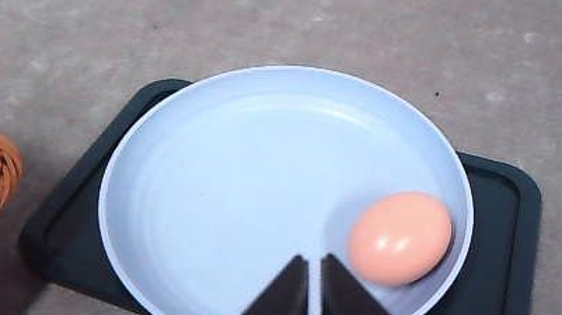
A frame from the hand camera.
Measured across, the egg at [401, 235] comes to 51 mm.
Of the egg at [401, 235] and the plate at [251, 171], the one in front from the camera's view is the egg.
